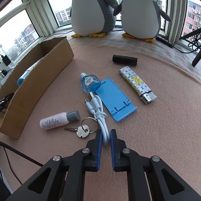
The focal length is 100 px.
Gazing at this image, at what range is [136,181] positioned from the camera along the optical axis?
0.040 metres

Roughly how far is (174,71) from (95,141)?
213mm

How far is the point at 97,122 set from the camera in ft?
0.455

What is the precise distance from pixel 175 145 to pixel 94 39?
35.3cm

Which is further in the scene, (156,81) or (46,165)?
(156,81)

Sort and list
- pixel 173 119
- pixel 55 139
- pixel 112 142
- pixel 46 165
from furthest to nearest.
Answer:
1. pixel 55 139
2. pixel 173 119
3. pixel 112 142
4. pixel 46 165

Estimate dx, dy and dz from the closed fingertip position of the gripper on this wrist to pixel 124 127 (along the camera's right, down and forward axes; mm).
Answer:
(25, -7, 2)

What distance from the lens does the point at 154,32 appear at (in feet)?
0.642

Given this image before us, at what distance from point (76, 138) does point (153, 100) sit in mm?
136

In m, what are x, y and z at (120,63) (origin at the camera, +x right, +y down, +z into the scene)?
(0.042, -0.080, 0.191)

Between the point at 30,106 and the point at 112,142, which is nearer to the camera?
the point at 112,142

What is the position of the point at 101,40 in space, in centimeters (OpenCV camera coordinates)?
(0.0, -19.9, 26.8)

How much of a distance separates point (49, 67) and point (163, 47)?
31.3 centimetres

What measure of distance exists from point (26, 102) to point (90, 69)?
15.3 centimetres

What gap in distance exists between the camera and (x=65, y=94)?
177mm

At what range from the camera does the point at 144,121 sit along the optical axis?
4.97 inches

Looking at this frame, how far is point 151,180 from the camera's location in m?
0.045

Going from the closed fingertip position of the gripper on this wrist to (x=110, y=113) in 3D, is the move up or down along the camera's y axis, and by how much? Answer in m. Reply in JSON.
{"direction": "up", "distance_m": 0.026}

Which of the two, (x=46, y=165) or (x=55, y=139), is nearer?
(x=46, y=165)

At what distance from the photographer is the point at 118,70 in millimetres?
182

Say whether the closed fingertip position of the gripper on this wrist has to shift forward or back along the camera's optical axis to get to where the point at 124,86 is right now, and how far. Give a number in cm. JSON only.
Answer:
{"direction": "forward", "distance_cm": 3.4}

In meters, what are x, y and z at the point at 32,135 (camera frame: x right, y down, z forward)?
(-0.140, 0.068, 0.148)

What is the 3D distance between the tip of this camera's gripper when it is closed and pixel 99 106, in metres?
0.039

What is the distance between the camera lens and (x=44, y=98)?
0.185 metres

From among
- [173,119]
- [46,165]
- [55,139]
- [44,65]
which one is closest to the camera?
[46,165]

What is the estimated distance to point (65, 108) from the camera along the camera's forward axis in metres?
0.161

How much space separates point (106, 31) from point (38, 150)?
0.387 meters
